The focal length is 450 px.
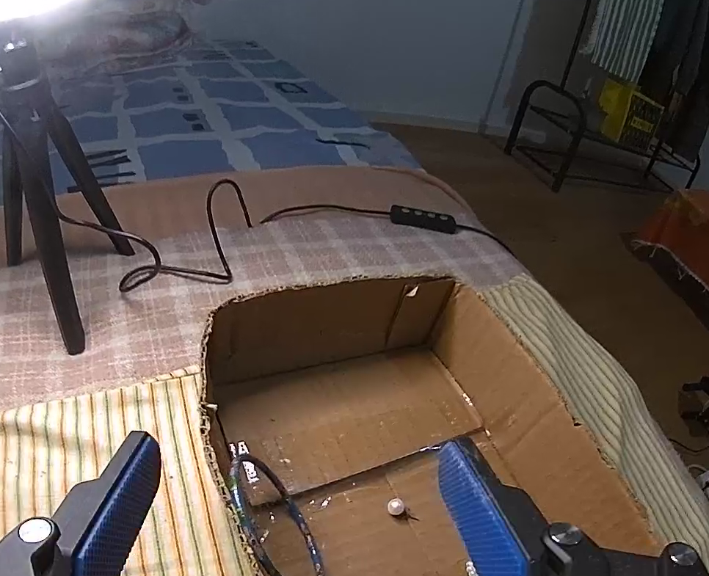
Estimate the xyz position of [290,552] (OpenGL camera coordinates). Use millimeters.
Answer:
(-28, -125, -187)

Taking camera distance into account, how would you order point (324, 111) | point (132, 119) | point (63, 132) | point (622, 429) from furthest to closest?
point (324, 111) → point (132, 119) → point (622, 429) → point (63, 132)

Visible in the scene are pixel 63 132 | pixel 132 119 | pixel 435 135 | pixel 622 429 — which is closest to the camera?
pixel 63 132

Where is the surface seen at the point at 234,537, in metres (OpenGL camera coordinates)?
(-0.056, -0.121, -0.190)

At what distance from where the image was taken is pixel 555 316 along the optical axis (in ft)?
1.25

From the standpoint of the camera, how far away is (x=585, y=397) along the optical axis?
0.32m

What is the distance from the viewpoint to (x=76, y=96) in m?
0.68

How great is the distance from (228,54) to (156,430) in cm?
112.4

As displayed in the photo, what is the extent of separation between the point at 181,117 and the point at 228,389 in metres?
0.55

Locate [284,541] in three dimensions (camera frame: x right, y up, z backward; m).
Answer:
(-0.031, -0.121, -0.191)

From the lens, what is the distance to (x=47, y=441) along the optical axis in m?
0.20

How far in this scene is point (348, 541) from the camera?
199 millimetres

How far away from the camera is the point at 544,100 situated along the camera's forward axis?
1.85 metres

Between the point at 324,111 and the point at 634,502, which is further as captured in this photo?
the point at 324,111

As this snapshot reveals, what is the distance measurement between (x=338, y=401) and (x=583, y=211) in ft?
5.35

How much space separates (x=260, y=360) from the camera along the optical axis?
0.25 metres

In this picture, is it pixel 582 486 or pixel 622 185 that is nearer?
pixel 582 486

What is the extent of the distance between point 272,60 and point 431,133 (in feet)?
3.10

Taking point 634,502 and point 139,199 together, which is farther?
point 139,199

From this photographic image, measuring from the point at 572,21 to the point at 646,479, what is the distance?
2.26 m

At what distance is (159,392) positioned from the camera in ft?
0.80

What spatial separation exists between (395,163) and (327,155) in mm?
98

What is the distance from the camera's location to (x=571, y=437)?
0.22 meters
